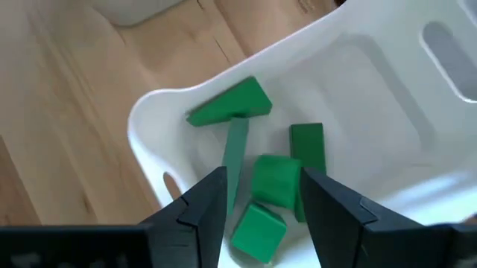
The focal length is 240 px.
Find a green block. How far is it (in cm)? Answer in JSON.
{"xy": [244, 101], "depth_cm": 17.8}
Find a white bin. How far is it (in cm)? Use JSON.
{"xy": [358, 75], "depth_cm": 20.8}
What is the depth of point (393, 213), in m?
0.07
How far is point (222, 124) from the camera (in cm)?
20.6
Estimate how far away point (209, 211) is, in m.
0.07
